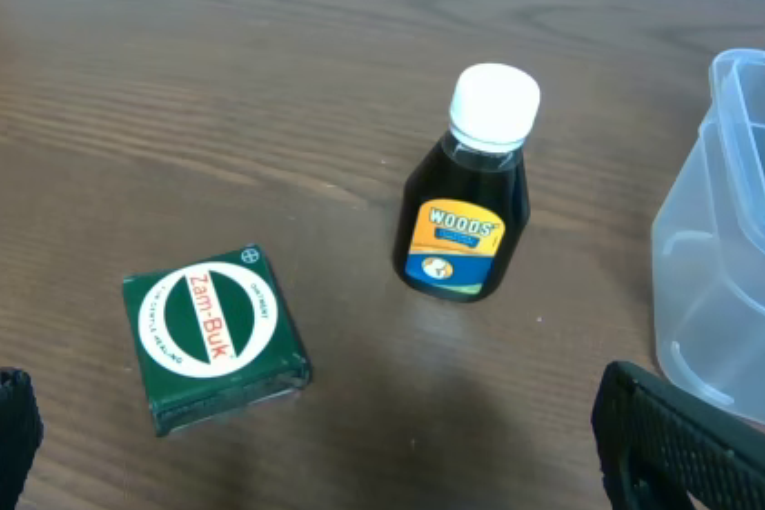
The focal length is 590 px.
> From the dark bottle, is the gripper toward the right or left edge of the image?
left
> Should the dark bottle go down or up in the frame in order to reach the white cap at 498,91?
up
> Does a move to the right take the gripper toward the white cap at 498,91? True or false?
true
